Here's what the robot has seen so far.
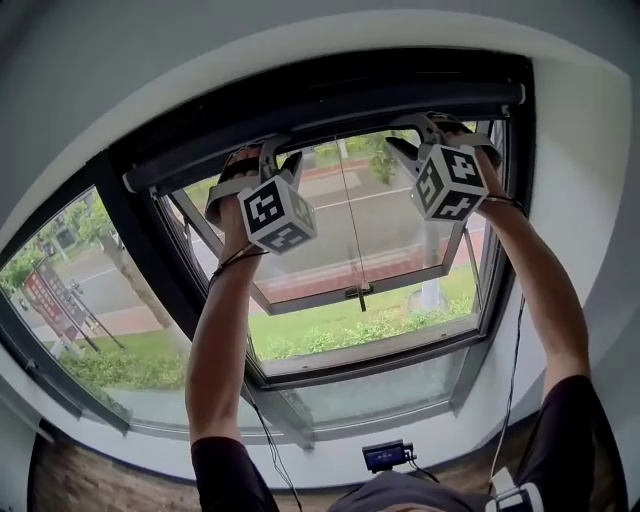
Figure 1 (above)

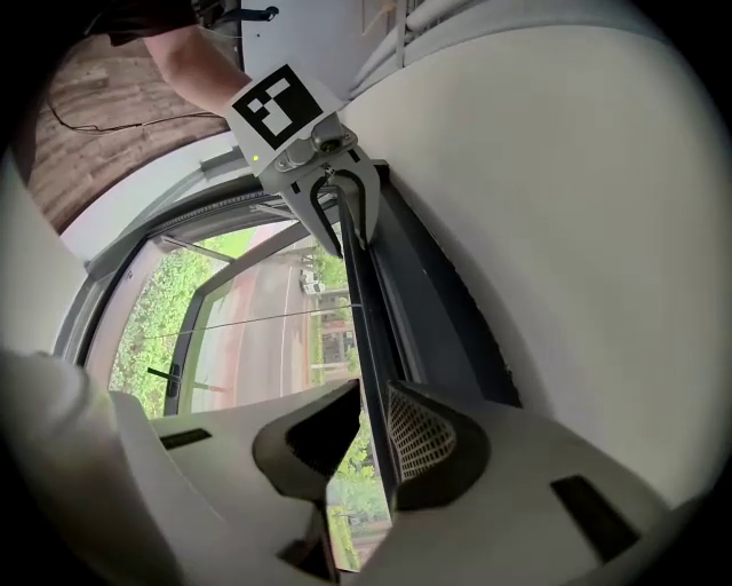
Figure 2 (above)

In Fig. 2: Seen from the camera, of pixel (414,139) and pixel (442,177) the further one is pixel (414,139).
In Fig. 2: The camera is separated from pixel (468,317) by 15 centimetres.
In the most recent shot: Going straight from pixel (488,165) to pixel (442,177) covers 8 centimetres.
